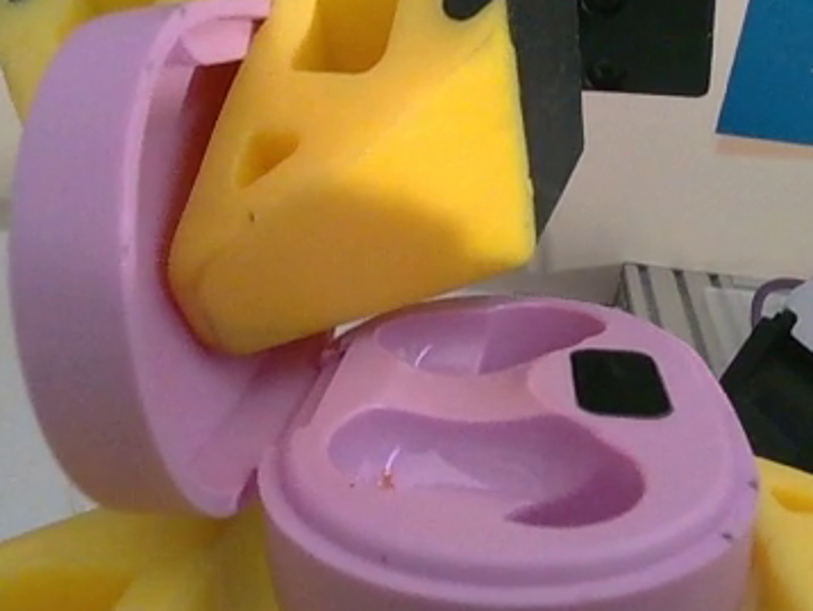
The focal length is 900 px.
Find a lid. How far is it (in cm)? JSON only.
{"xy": [157, 423], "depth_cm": 6.0}
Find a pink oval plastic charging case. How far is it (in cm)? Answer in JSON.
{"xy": [505, 487], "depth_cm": 7.3}
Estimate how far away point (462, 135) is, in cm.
8.1
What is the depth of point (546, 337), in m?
0.092
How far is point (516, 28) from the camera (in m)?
0.084
